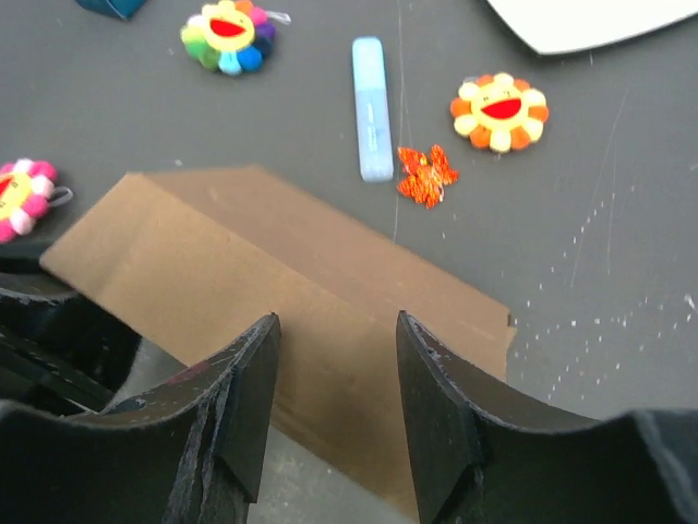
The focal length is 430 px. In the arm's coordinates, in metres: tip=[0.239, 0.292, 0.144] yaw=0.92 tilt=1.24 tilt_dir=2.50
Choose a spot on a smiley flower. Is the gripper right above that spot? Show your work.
Smiley flower: pixel (497, 111)
Spot straight below the gripper: (339, 327)
Offset right in the image ≈ 0.108 m
Offset up in the image ≈ 0.177 m
Image right, in the arm's axes = (cos(yaw), sin(yaw)) = (cos(0.92), sin(0.92)) = (0.606, 0.796)
Image up, in the arm's axes = (-sin(yaw), cos(yaw)) = (-0.796, 0.606)
Move = offset right × image right + offset up × image up = 0.108 × (0.606, 0.796) + 0.177 × (-0.796, 0.606) = (-0.075, 0.193) m
Target = tip + move = (0.239, 0.292) + (-0.075, 0.193) = (0.164, 0.485) m
Length of the move = √((-0.075)² + 0.193²) = 0.207 m
Lined up (within 0.02 m)? 0.207 ≥ 0.02, so no
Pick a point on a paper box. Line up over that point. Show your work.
Paper box: pixel (190, 253)
Spot straight below the gripper: (339, 327)
Offset right in the image ≈ -0.058 m
Offset up in the image ≈ 0.029 m
Image right, in the arm's axes = (cos(yaw), sin(yaw)) = (cos(0.92), sin(0.92)) = (0.606, 0.796)
Image up, in the arm's axes = (-sin(yaw), cos(yaw)) = (-0.796, 0.606)
Move = offset right × image right + offset up × image up = -0.058 × (0.606, 0.796) + 0.029 × (-0.796, 0.606) = (-0.058, -0.029) m
Target = tip + move = (0.239, 0.292) + (-0.058, -0.029) = (0.181, 0.263) m
Length of the move = √((-0.058)² + (-0.029)²) = 0.065 m
Lined up before moving (within 0.02 m)? 0.065 ≥ 0.02, so no
